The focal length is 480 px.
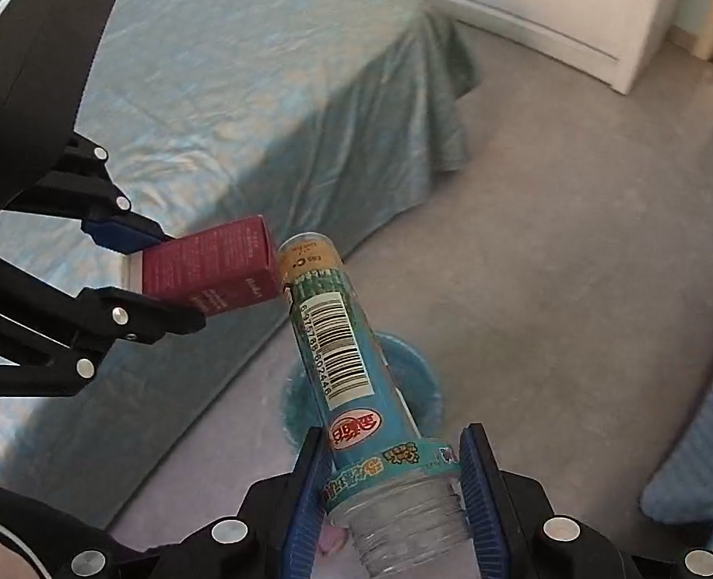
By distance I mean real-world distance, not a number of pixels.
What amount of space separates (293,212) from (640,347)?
0.766 meters

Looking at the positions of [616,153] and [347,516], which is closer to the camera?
[347,516]

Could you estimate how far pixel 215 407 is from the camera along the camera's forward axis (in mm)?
950

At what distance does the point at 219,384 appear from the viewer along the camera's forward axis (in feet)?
3.009

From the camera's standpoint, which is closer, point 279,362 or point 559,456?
point 559,456

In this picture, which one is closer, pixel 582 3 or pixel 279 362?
pixel 279 362

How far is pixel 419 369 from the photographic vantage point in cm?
71.1

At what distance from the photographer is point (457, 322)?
3.204 ft

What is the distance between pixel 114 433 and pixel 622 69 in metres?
1.609

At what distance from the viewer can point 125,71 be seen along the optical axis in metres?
0.862

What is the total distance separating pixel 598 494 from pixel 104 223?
924 millimetres

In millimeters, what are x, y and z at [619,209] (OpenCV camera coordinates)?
(654, -212, 1057)

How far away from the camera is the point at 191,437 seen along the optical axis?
36.40 inches

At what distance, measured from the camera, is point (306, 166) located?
782 mm

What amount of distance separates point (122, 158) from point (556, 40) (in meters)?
1.307

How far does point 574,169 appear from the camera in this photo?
1128mm

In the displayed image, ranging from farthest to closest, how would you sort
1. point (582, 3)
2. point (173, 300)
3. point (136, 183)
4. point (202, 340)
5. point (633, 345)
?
point (582, 3), point (633, 345), point (202, 340), point (136, 183), point (173, 300)

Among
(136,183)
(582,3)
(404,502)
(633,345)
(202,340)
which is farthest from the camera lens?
(582,3)

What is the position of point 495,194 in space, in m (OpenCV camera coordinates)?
(0.334, -0.236, 1.113)

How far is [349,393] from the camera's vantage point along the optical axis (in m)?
0.113

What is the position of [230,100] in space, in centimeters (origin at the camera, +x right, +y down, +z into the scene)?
(-21.3, -31.6, 73.5)

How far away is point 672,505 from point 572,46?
134.5 centimetres

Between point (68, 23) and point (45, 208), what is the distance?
0.099 metres
